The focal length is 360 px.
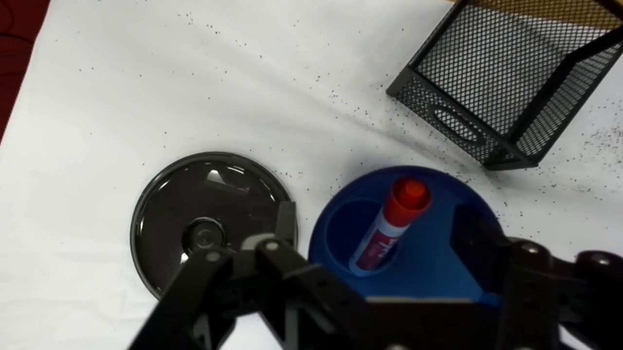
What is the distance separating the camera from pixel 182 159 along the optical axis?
25.8cm

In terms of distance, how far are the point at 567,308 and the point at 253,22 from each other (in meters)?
0.254

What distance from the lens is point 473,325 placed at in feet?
0.287

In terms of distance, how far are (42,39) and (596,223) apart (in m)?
0.435

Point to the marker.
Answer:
(384, 233)

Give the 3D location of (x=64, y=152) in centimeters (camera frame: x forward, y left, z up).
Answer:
(26.5, 18.3, 1.8)

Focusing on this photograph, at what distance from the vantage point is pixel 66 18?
0.267m

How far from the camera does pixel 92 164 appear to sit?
0.870 ft

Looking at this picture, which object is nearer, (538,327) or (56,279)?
(538,327)

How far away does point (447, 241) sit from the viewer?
0.206 meters

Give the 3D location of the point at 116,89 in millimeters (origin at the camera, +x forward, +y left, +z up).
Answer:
(266, 146, 65)

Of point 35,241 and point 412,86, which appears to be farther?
point 35,241

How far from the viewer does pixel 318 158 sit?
26.5cm

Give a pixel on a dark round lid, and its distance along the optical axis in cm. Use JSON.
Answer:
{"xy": [209, 233], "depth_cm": 25.6}

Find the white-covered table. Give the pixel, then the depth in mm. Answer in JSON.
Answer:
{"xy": [98, 122], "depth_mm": 266}

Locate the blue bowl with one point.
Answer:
[438,263]

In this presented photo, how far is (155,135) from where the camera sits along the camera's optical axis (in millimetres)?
266

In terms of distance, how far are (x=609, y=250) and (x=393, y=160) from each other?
0.566ft

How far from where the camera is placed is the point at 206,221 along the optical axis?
0.257 meters

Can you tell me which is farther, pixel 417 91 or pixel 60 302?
pixel 60 302

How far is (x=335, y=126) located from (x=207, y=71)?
0.341 feet
